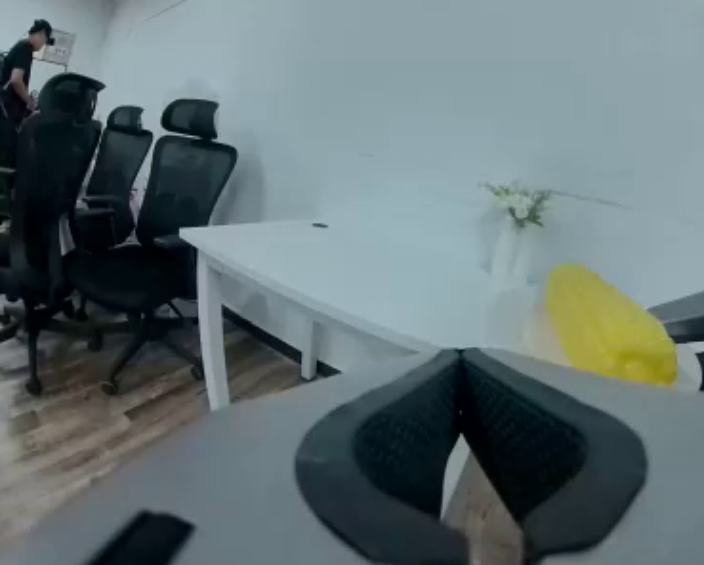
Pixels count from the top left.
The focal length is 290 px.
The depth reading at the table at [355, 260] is 848 millimeters.
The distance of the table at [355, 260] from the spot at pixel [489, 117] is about 689 millimeters.
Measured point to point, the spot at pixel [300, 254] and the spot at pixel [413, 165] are 556 millimeters apart.
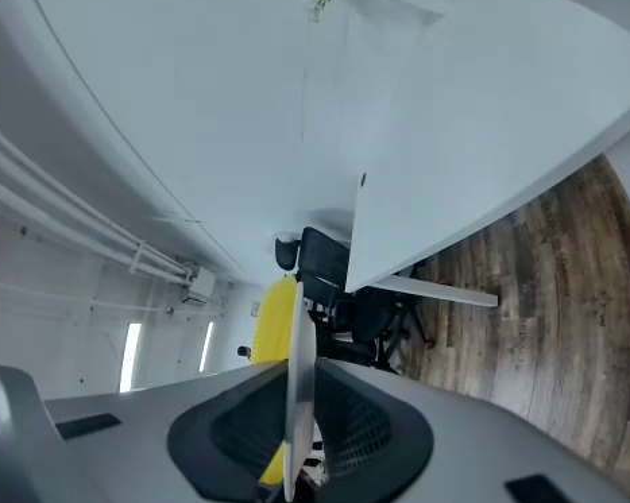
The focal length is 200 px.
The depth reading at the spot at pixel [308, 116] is 766 millimeters.
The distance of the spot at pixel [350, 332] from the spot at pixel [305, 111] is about 1464 millimeters.
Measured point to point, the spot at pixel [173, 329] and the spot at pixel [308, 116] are 4894 millimeters apart.
